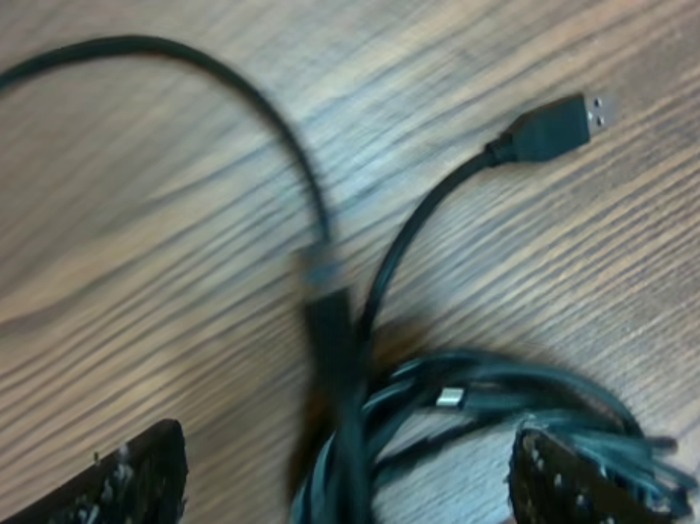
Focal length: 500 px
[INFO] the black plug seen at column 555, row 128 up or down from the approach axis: Up
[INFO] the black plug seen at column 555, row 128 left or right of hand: Right
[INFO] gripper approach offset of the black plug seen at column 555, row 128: 3.8 in
